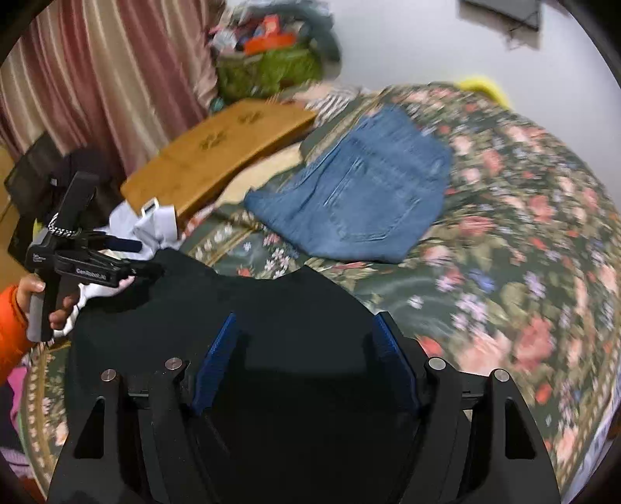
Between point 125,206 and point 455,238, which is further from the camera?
point 125,206

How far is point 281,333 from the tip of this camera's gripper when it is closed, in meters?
0.027

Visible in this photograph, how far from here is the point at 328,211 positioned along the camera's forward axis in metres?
0.336

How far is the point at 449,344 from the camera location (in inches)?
5.64

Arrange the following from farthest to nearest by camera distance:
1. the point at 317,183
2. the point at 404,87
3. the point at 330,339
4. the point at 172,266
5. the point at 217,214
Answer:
the point at 404,87 > the point at 317,183 > the point at 217,214 > the point at 172,266 > the point at 330,339

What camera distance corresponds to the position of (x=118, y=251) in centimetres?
26.0

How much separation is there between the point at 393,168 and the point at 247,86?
1296mm

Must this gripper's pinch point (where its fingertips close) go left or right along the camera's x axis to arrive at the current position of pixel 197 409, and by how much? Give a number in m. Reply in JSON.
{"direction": "left", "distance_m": 0.034}

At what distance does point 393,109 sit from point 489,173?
0.215 meters

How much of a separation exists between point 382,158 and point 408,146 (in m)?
0.059

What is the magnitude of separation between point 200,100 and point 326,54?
83.0cm

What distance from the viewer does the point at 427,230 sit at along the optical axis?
10.65 inches

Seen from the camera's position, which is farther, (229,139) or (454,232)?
(229,139)

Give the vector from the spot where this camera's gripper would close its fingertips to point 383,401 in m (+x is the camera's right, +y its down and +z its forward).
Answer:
(0.042, 0.041, -0.022)

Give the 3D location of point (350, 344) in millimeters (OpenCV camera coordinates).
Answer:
(28, 52, 136)

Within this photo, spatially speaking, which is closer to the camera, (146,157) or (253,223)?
(253,223)

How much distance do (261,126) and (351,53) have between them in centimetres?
105.5

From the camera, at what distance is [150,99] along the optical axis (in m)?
0.954

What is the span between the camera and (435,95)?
0.399m

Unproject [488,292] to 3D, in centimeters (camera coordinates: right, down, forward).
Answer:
(15.3, 2.9, 15.5)

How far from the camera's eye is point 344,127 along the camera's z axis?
42.2 cm

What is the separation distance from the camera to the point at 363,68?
1.056 metres

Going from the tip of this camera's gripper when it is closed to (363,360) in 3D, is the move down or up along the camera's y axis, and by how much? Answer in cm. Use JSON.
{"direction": "down", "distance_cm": 2.3}

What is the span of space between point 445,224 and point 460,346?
0.570 ft

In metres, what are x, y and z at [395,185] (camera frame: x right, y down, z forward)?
(0.142, -0.111, 0.341)

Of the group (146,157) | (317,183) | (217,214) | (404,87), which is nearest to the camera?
(217,214)

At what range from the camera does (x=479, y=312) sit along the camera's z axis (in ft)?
0.489
